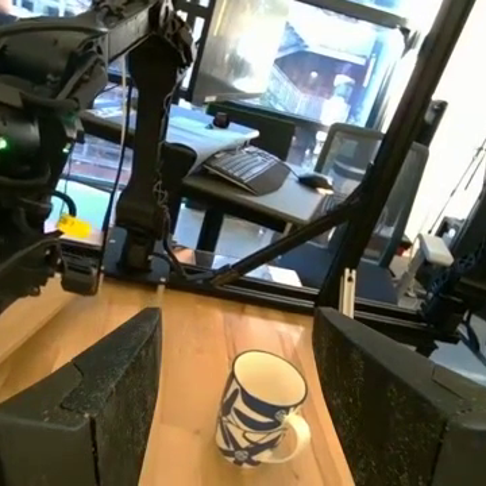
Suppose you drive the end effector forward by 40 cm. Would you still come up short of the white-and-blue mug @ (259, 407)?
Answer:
No
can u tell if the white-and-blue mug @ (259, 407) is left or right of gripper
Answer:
Right, as far as I can tell.
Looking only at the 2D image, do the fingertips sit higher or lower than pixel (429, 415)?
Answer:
In the 2D image, the fingertips appear higher than pixel (429, 415).
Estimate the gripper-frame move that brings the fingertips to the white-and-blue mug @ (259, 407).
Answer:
It's 5.4 cm to the right, 25.0 cm down and 26.7 cm forward.
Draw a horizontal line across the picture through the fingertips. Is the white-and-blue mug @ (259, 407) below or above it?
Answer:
In the picture, the white-and-blue mug @ (259, 407) is below the fingertips.
